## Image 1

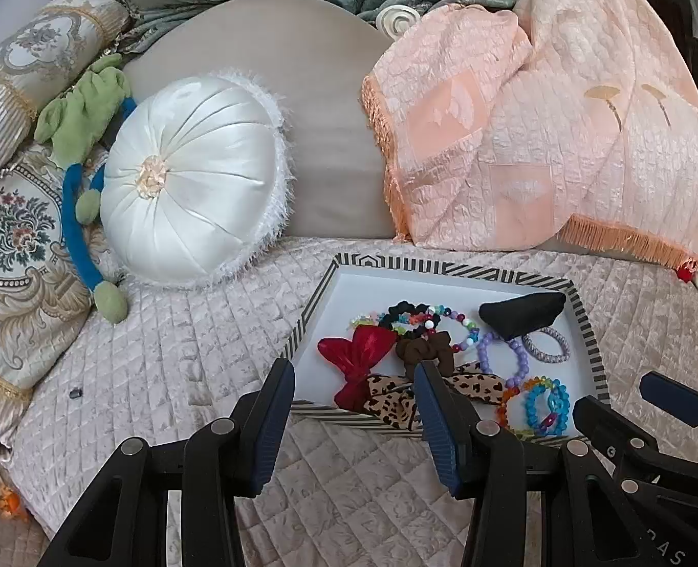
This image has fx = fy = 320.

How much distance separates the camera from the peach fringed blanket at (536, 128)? 383 millimeters
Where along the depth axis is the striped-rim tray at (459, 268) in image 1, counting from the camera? 394 millimeters
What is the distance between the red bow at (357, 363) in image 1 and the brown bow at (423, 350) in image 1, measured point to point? 65 millimeters
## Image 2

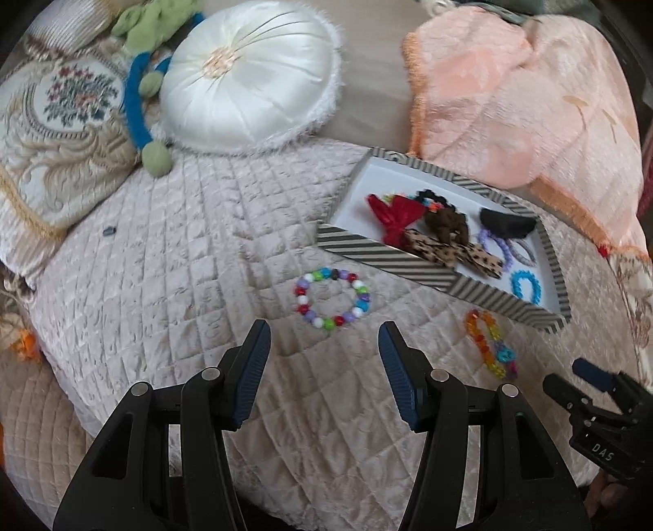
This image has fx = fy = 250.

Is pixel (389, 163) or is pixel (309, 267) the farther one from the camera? Pixel (389, 163)
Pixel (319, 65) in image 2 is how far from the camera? 334 millimeters
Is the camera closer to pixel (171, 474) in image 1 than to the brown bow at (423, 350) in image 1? Yes
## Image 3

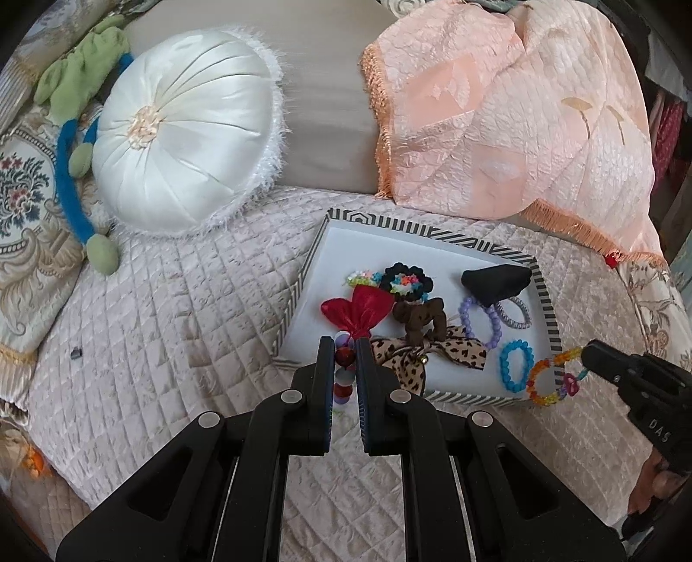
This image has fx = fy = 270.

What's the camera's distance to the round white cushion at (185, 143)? 288 millimeters
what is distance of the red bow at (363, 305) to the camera 278 millimeters
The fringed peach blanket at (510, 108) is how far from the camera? 314 millimeters
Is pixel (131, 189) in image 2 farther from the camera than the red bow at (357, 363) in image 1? Yes
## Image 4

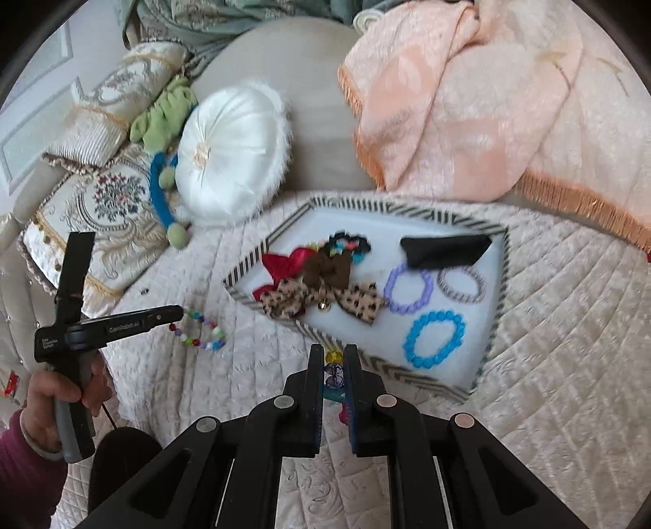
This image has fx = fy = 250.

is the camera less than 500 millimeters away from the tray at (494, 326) Yes
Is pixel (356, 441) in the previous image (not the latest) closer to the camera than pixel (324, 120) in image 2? Yes
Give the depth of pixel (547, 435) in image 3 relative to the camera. 207 millimeters
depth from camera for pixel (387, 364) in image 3 231 millimeters
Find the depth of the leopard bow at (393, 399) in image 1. 257 millimeters
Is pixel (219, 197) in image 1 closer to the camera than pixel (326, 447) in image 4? No
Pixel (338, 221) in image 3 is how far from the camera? 378 millimeters
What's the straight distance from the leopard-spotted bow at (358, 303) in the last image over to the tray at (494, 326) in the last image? 138 millimeters
